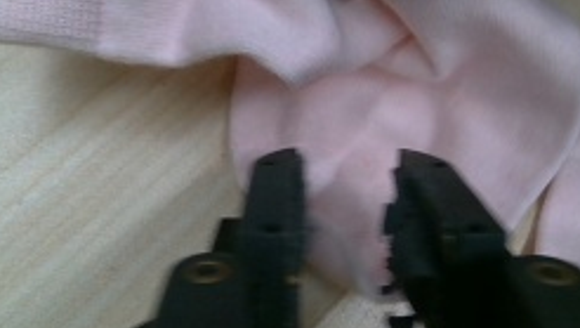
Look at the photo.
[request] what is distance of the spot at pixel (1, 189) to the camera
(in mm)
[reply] That's 107 millimetres.
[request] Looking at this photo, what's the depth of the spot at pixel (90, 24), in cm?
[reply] 9.3 centimetres, roughly.
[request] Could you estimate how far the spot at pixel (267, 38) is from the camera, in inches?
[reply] Depth: 3.4 inches.
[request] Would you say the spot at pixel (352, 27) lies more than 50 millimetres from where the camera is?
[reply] yes
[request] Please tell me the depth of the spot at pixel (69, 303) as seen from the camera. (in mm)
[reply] Its depth is about 105 millimetres.
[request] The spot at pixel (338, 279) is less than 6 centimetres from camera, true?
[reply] no
